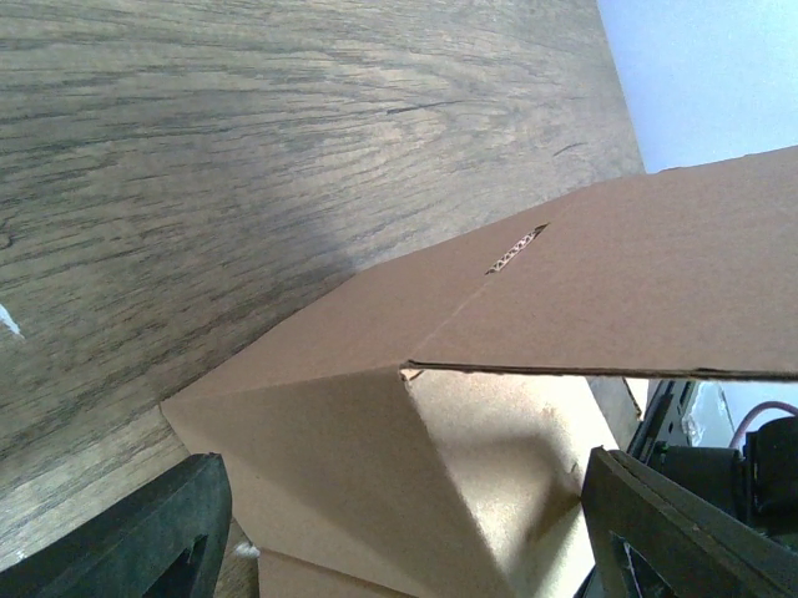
After turning this image a quarter turn clockwise, is the cardboard lid seen at [666, 274] below or above the white fleck seen at [6, 318]?

below

Which way do you tap the cardboard lid seen at [666, 274], left or right in this view, to close the gap between it and the white fleck seen at [6, 318]?

left

A shout from the camera bounces off each object. Which of the white fleck seen at [6, 318] or the cardboard lid seen at [666, 274] sends its echo back quicker?

the cardboard lid

